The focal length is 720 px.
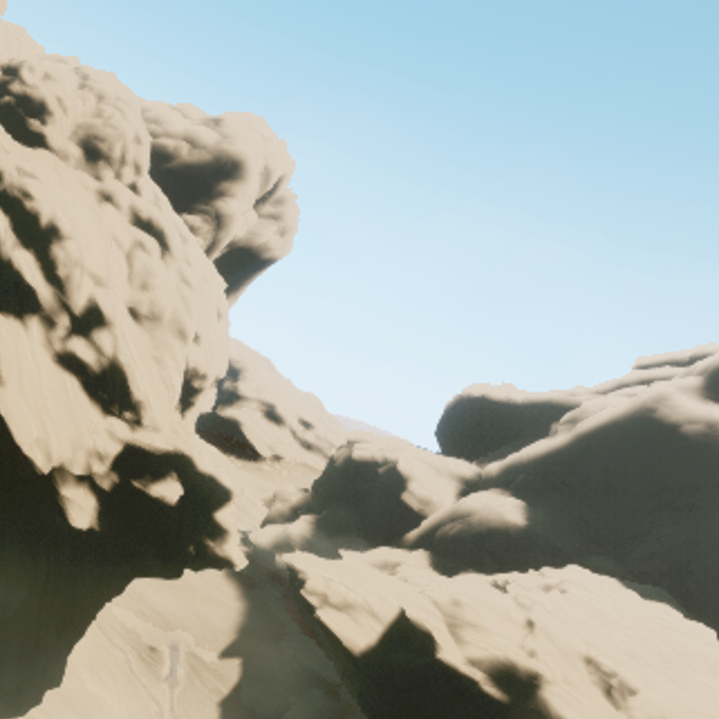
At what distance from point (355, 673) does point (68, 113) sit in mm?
44504

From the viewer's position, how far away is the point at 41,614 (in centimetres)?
3634

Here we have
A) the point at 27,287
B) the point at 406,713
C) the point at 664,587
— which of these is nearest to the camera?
the point at 27,287

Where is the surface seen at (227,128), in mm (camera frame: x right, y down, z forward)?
(-13935, -23872, 71174)

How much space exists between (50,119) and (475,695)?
152 feet

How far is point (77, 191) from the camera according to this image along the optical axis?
1821 inches

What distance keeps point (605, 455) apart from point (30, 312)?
201 feet

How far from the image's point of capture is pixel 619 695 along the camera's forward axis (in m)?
45.8

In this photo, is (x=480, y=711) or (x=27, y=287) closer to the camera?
(x=27, y=287)

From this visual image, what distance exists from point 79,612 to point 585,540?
51.2 m

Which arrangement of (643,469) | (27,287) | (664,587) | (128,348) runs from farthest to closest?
(643,469), (664,587), (128,348), (27,287)

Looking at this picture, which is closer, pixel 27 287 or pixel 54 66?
pixel 27 287

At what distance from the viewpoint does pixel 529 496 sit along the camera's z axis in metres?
78.7

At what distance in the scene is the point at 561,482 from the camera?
81.5 meters

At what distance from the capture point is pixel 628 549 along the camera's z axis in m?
72.8

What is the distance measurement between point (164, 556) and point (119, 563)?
8.23ft

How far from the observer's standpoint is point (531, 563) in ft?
232

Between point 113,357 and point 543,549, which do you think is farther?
point 543,549

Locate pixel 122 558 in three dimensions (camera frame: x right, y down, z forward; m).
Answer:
(-13.35, 10.97, 38.66)

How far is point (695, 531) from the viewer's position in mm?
71835

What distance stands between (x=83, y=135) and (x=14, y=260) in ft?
52.1

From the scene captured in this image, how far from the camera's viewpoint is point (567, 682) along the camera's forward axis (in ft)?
149

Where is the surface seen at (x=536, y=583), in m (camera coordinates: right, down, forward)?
(12.55, 16.64, 58.45)
